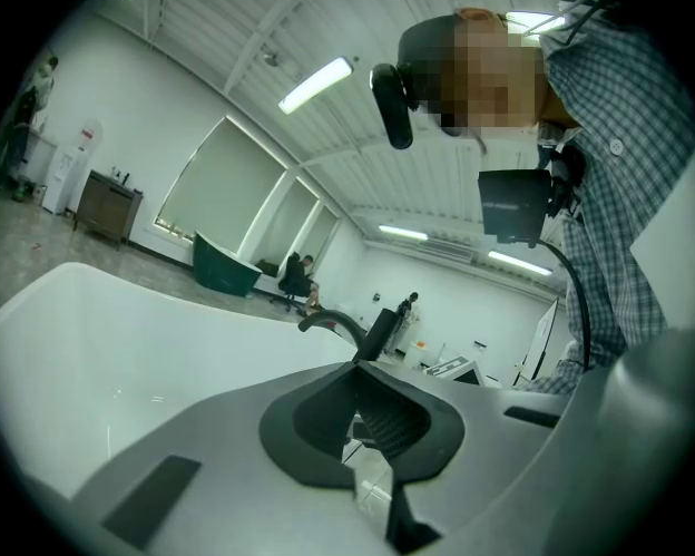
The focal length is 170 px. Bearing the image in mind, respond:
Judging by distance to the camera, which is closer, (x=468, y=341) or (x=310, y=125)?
(x=310, y=125)

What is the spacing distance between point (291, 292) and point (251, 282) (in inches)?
35.84

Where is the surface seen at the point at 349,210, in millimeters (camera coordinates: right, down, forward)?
(43, -1836, 4334)

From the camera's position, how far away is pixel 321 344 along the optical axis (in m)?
1.29

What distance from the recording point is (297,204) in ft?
12.00

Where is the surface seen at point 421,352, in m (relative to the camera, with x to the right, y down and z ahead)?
(1.618, 1.643, 3.328)

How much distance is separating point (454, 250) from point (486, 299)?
4.783 feet

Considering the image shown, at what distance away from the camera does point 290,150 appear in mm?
2757

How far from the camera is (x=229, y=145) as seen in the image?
2.23m

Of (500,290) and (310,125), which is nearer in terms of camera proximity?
(310,125)

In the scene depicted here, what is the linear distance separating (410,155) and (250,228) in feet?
10.68

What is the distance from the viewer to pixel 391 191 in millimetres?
3125

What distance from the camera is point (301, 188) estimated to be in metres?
3.57

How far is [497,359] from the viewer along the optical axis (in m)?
2.91

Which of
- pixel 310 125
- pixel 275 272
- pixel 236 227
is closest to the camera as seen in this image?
pixel 310 125

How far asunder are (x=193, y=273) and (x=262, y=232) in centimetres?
157.9

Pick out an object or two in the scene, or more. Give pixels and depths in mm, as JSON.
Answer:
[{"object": "faucet", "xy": [332, 315], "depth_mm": 353}]

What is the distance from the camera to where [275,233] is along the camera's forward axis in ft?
11.54
